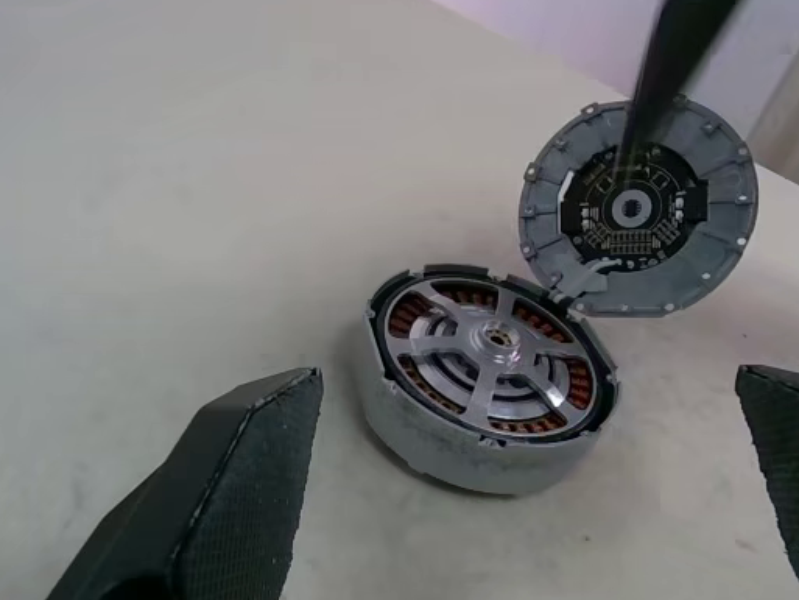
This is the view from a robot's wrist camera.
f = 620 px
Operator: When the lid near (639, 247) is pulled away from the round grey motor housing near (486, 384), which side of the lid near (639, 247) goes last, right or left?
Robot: Left
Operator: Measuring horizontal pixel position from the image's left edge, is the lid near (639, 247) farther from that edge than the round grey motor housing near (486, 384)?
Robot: Yes
